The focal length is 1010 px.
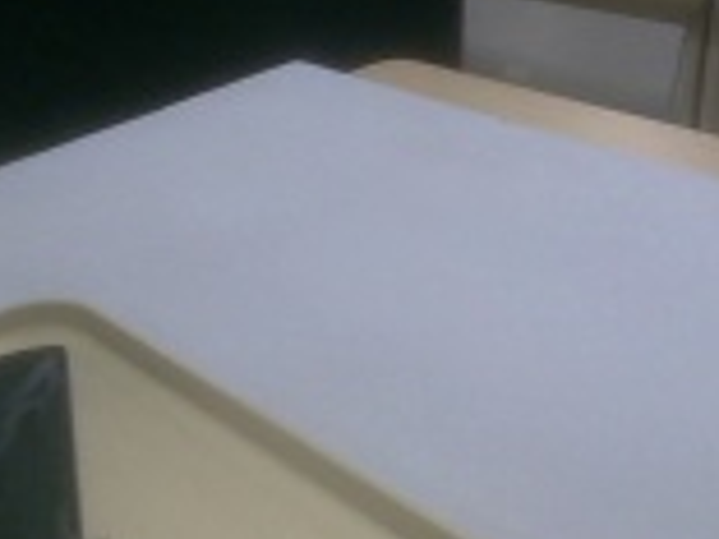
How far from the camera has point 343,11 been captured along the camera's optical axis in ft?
4.517

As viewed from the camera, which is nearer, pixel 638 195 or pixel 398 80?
pixel 638 195

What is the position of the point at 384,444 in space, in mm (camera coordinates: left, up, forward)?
(-9, -64, 360)

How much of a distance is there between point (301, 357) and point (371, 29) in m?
1.087

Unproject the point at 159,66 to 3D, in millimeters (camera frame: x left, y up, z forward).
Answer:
(227, 227, 1146)

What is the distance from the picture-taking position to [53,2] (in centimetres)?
102.4

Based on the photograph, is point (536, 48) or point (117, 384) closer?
point (117, 384)

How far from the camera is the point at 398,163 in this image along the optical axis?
22.63 inches

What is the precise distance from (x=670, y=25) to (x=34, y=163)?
162.2cm

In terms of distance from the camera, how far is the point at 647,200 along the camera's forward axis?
0.513m

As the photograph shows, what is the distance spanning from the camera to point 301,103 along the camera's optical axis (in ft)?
2.182

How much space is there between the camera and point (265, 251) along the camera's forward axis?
495 millimetres

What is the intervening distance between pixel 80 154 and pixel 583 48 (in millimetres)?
1760

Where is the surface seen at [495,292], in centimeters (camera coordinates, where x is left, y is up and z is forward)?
(-6.0, -1.1, 44.6)

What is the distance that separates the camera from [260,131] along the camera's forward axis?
0.628m

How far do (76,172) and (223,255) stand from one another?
148mm

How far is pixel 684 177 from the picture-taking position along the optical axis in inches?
21.01

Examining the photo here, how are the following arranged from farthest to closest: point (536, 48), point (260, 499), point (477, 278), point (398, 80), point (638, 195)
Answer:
point (536, 48)
point (398, 80)
point (638, 195)
point (477, 278)
point (260, 499)

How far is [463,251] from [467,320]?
6.1 centimetres

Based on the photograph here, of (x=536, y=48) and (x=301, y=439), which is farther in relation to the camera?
(x=536, y=48)

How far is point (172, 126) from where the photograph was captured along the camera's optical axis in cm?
64.3

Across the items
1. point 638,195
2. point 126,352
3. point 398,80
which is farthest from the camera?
point 398,80

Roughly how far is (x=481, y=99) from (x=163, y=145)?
22.4 cm
